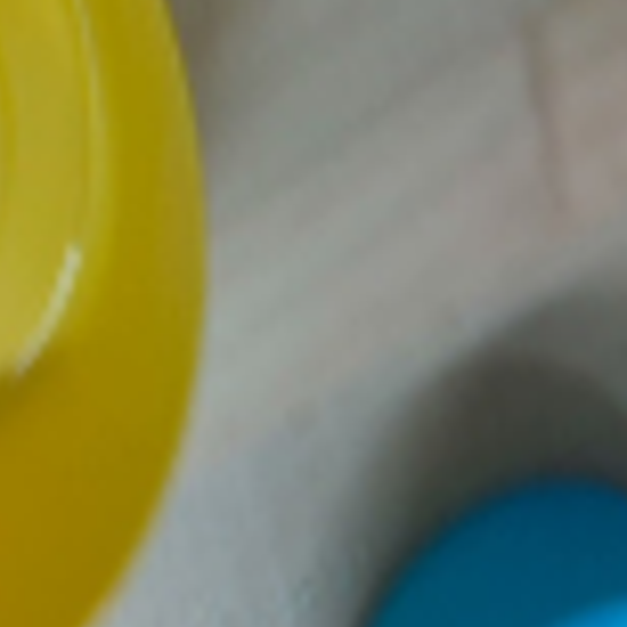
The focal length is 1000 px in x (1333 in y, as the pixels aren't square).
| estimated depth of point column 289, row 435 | 22.6 cm. |
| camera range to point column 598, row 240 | 22.8 cm. |
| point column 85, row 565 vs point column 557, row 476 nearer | Point column 85, row 565. |
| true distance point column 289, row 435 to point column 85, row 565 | 7.2 cm. |
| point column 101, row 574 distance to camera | 16.1 cm. |
